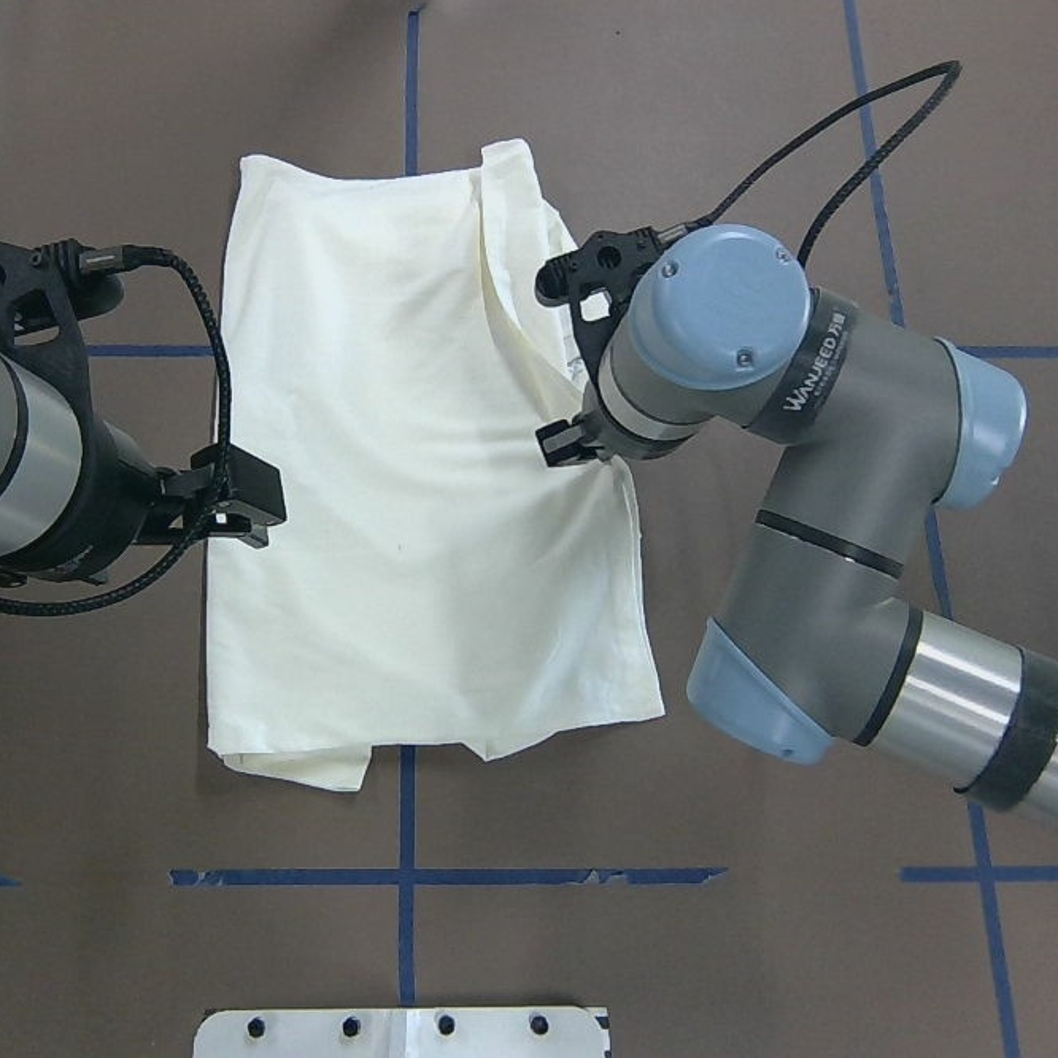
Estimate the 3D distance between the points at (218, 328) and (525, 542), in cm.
29.8
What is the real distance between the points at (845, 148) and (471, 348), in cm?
39.1
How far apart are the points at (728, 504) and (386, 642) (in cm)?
28.6
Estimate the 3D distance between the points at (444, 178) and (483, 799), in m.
0.509
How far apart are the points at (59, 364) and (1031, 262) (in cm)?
82.6
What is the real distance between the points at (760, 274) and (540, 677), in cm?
36.1
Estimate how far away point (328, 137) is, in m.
0.975
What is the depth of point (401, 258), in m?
0.907
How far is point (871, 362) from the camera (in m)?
0.530
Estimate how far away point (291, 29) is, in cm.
102.0
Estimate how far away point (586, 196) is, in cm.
95.2
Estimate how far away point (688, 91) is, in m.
0.988
